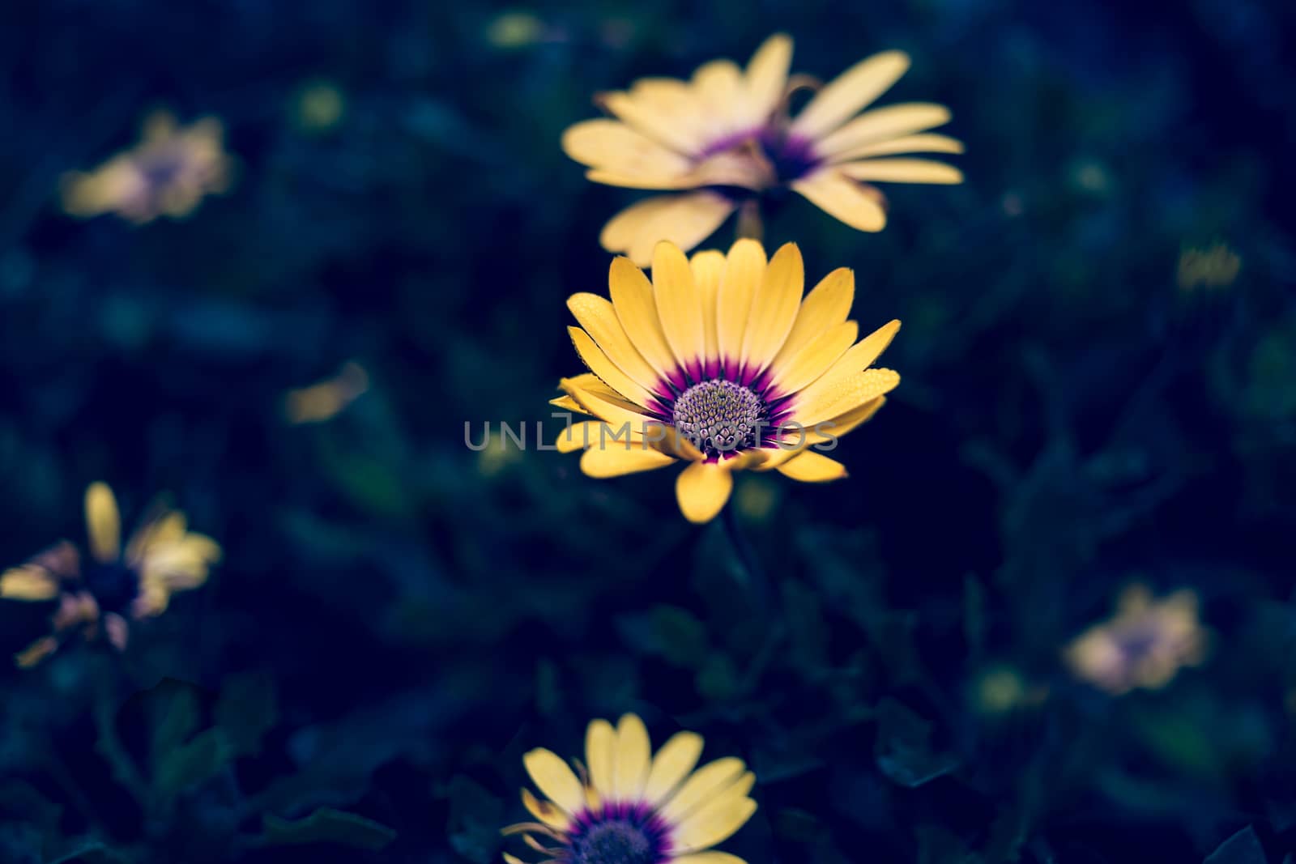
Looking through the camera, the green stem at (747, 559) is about eight inches away.
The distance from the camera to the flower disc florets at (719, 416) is eight inches.
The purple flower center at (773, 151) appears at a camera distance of eight inches.
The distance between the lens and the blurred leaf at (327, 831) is eight inches.
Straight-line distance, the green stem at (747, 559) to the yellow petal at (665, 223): two inches.
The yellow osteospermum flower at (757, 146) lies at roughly eight inches from the camera.
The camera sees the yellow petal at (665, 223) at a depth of eight inches.
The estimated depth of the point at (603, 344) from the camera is seven inches.
